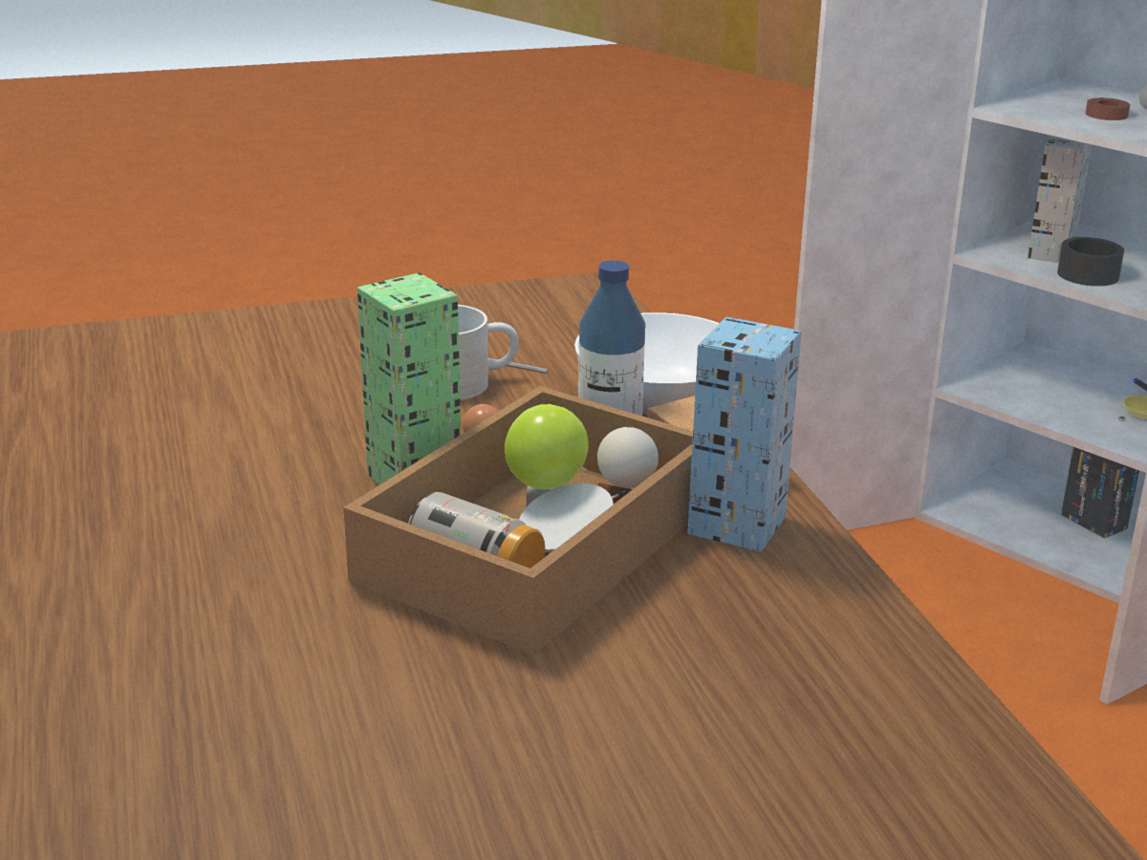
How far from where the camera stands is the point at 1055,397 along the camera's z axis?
2627mm

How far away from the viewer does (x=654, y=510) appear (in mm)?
1385

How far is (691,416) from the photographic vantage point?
1523 mm

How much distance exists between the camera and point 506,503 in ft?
4.859

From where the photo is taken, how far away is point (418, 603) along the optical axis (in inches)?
51.90

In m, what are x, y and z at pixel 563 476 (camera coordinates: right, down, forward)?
(-0.009, 0.042, 1.404)

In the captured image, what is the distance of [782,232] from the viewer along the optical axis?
4.135m

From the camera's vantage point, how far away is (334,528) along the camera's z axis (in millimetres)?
1439

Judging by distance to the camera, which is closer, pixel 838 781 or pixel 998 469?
pixel 838 781

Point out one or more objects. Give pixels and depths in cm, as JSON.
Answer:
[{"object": "coaster", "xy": [565, 511], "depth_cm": 139.9}, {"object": "bottle", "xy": [613, 343], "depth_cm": 150.4}]

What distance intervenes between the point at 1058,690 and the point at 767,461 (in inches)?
45.65

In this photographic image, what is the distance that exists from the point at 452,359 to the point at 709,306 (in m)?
2.265

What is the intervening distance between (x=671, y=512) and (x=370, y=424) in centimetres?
31.1

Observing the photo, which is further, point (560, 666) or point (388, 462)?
point (388, 462)

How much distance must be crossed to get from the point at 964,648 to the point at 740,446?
1.183m

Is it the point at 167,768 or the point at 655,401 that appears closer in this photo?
the point at 167,768

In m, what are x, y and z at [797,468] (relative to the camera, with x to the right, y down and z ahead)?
(0.384, 0.066, 2.624)

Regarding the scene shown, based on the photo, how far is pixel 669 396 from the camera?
5.231 feet
